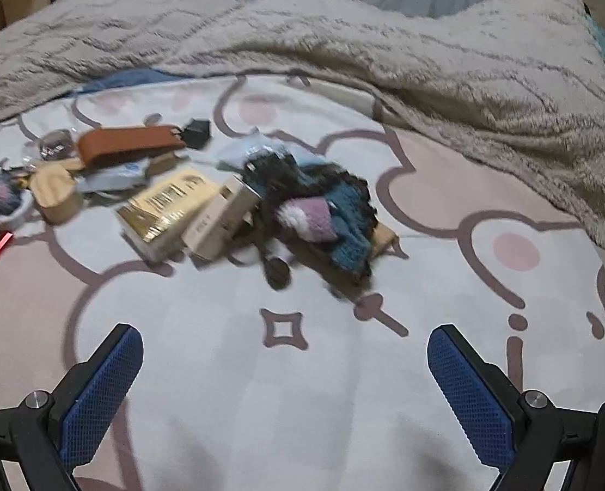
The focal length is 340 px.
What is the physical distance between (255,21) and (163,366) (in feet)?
1.58

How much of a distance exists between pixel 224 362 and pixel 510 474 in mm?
155

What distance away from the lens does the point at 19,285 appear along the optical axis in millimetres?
200

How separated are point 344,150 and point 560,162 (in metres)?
0.23

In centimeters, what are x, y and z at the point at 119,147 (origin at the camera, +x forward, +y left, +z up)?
(25.9, 16.2, 8.6)

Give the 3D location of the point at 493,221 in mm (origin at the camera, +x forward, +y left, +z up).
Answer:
(249, -160, 19)

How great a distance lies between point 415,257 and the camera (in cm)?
22.5

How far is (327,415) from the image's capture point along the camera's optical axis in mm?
155

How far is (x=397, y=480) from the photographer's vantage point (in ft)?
0.42

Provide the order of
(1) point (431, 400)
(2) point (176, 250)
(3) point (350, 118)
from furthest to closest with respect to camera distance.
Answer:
(3) point (350, 118) > (2) point (176, 250) > (1) point (431, 400)

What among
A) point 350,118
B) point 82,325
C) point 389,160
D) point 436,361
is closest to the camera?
point 436,361

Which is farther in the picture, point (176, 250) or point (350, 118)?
point (350, 118)

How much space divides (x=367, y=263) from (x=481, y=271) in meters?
0.09

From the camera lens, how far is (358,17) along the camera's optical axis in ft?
1.36

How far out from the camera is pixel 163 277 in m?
0.21

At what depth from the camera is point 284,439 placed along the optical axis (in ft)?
0.48

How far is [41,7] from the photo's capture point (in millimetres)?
602

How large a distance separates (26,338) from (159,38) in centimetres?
56.1

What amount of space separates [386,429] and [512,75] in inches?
13.85

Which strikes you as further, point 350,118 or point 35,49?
point 35,49

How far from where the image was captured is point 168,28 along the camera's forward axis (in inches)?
19.68

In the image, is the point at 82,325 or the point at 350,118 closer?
the point at 82,325

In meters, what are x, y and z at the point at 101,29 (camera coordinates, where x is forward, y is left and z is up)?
(0.457, 0.381, 0.411)
